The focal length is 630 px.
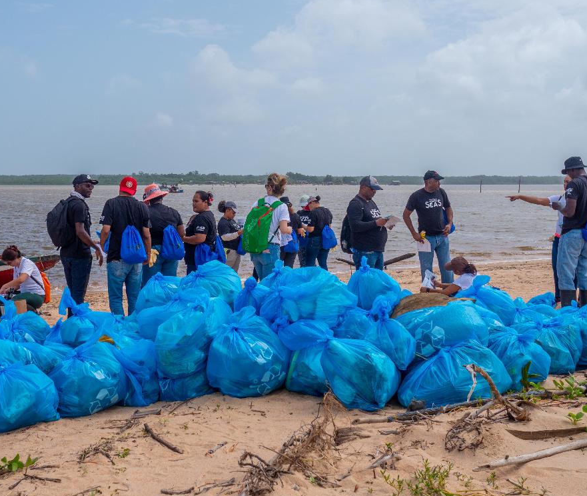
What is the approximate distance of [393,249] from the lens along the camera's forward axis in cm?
1955

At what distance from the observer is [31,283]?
7242 millimetres

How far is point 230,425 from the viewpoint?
375 cm

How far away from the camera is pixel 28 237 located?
23.3m

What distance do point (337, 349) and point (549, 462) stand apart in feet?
4.37

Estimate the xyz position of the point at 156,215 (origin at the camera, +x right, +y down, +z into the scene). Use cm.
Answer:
(-150, -35, 685)

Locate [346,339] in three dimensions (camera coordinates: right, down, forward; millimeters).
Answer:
(333, 577, 4013)

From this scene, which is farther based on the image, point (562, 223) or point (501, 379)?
point (562, 223)

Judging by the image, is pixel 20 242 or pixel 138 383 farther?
pixel 20 242

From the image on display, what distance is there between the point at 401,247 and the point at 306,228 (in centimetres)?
1174

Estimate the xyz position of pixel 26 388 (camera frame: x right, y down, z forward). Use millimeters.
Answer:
(-1628, 857, 3820)

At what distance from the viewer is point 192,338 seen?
13.7 feet

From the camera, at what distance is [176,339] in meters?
4.14

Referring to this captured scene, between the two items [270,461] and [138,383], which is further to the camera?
[138,383]

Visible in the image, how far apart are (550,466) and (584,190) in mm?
3854

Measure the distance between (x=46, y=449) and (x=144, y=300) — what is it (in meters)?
1.85

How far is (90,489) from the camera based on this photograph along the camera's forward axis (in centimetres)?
296

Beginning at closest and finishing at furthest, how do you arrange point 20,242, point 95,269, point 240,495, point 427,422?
point 240,495, point 427,422, point 95,269, point 20,242

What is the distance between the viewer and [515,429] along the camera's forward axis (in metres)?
3.36

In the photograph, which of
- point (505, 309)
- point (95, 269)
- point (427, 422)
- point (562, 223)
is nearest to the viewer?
point (427, 422)

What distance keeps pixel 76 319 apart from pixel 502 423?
125 inches

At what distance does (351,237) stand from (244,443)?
4387 millimetres

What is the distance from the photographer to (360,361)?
12.6 ft
